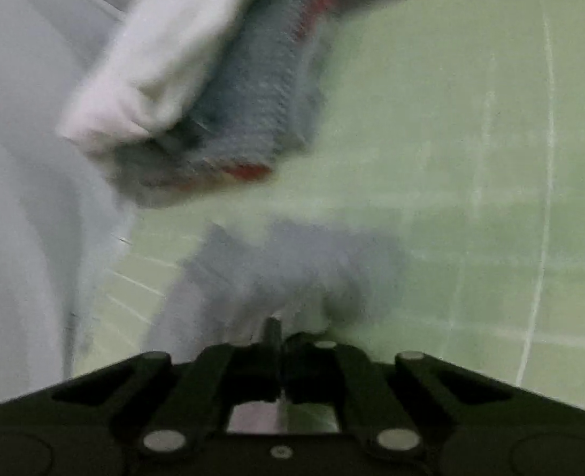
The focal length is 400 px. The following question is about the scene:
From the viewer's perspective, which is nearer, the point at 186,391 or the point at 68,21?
the point at 186,391

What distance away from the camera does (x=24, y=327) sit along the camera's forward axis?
0.518 metres

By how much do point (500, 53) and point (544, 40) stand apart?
0.036 metres

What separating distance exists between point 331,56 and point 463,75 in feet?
0.595

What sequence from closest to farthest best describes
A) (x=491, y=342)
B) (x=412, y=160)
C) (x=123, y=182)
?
(x=491, y=342) → (x=412, y=160) → (x=123, y=182)

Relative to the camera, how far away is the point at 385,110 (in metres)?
0.303

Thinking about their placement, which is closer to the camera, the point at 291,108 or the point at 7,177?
the point at 291,108

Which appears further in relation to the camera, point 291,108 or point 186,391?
point 291,108

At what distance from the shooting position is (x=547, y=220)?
0.179 metres

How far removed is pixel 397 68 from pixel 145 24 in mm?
221

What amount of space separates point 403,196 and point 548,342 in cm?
13.7

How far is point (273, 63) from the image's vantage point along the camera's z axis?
0.335 meters

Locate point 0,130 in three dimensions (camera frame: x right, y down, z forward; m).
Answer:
(-0.453, -0.164, 0.479)

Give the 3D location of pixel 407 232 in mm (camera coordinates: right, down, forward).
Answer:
(72, -3, 244)

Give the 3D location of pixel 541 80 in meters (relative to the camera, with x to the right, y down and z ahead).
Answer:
(0.164, -0.101, 0.207)

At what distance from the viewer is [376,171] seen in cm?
28.4

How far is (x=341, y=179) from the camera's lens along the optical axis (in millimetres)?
309

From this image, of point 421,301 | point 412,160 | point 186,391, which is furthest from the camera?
point 412,160

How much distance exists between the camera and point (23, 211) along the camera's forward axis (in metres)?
0.518

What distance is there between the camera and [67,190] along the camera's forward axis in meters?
0.570

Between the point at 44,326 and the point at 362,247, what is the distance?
54.5 cm

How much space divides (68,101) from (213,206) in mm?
354

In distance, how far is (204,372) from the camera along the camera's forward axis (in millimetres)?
80
